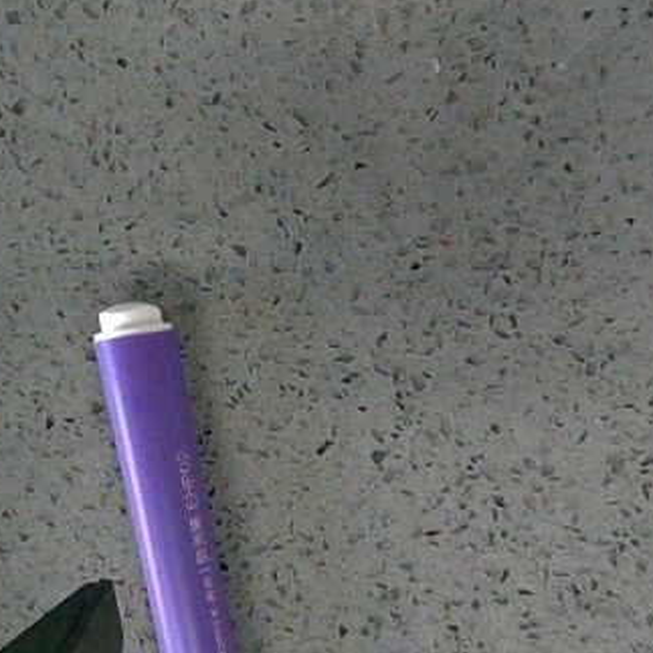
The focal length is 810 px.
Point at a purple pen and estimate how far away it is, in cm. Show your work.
Position in the image: (140, 358)
Opposite edges: (155, 618), (226, 603)
Size in pixels = √((226 − 155)² + (618 − 603)²) = 73 px
True size ≈ 1.4 cm
Depth = focal length × true size ÷ size in pixels = 810 × 1.4 ÷ 73 = 15.5 cm
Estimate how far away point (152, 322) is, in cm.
15.3
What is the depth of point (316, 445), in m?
0.163
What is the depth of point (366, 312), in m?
0.158
